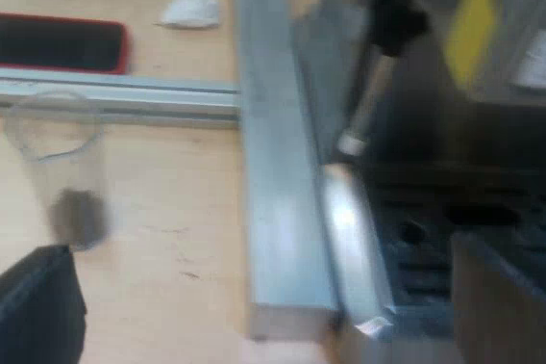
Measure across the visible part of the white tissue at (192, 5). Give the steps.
Actual size ≈ 4.9 cm
Opposite edges: (168, 5), (218, 5)
Size in pixels = 218 − 168 = 50 px
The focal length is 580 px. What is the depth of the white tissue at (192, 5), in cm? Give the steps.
Distance = focal length × actual size ÷ size in pixels = 580 × 4.9 ÷ 50 = 56.8 cm
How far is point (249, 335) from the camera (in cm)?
38.1
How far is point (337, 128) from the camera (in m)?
0.40
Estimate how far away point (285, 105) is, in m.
0.46
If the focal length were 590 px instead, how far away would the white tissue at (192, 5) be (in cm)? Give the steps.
Distance = focal length × actual size ÷ size in pixels = 590 × 4.9 ÷ 50 = 57.8 cm
